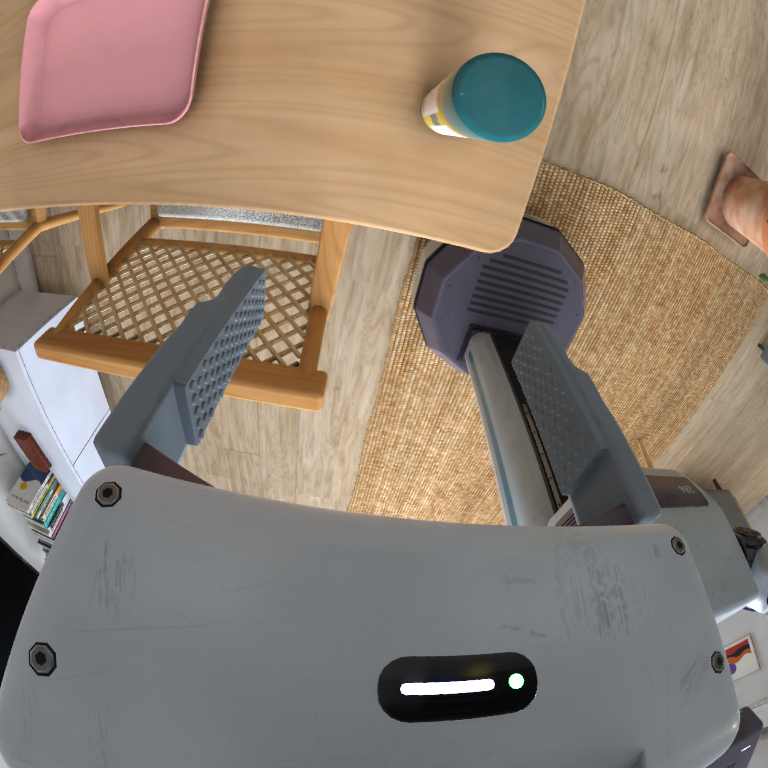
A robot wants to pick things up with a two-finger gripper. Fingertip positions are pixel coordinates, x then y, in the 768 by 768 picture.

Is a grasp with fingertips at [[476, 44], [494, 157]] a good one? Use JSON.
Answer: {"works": true}

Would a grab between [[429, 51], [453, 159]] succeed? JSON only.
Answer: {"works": false, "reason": "slips"}

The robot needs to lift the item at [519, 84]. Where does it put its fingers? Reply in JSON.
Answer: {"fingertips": [[467, 45], [504, 155]]}

